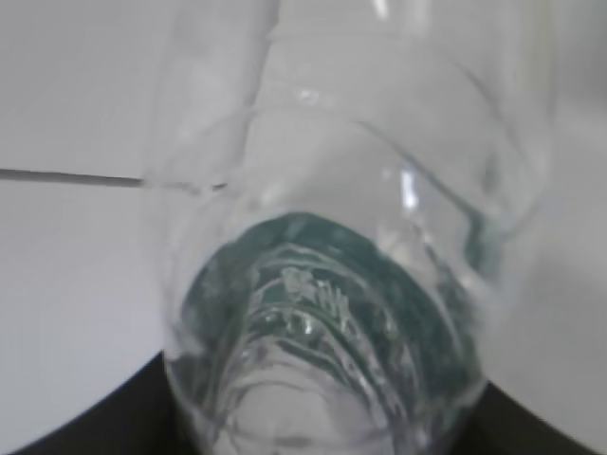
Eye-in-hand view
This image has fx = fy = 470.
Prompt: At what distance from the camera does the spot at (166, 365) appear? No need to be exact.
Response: 9 centimetres

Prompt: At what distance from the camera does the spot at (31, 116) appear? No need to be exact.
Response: 32 centimetres

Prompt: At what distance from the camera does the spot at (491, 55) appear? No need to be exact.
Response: 26 centimetres

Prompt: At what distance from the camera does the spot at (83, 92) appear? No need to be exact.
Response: 33 centimetres

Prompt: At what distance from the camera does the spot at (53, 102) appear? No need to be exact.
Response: 32 centimetres

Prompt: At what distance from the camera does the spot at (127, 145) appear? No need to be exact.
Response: 36 centimetres

